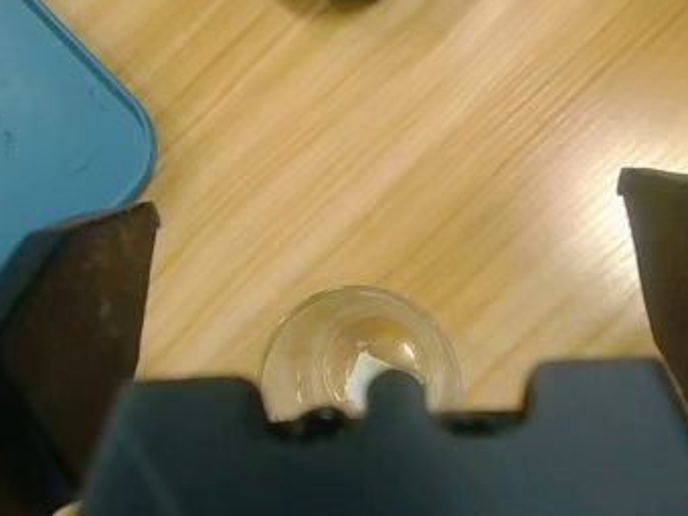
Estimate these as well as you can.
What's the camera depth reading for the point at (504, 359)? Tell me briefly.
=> The point at (504, 359) sits about 27.5cm away.
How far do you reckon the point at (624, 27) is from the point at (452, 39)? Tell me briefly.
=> Looks like 8.3cm.
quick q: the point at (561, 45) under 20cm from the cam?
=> no
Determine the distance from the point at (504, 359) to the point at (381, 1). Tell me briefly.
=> Just about 18.6cm.
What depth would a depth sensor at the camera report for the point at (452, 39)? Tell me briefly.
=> Depth: 29.1cm.
